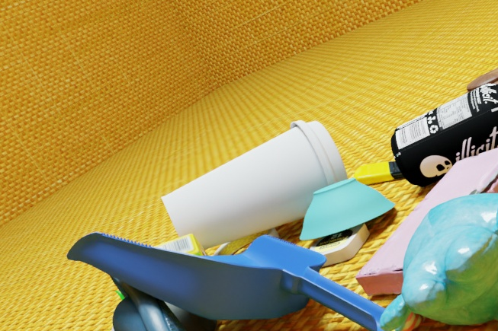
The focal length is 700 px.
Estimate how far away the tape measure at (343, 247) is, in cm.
80.3
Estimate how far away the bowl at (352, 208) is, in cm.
83.6
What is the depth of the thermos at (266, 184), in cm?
90.5
